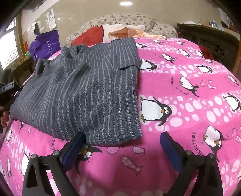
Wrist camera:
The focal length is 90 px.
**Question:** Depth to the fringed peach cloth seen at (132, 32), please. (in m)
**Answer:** about 0.547 m

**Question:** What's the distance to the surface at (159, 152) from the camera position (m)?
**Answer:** about 0.087 m

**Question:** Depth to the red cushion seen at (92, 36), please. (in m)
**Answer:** about 0.689 m

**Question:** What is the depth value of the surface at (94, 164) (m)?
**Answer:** about 0.082 m

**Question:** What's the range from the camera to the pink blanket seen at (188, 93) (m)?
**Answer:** about 0.144 m

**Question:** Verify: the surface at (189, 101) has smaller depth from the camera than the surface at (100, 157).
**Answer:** no

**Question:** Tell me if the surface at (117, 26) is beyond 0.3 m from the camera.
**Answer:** yes

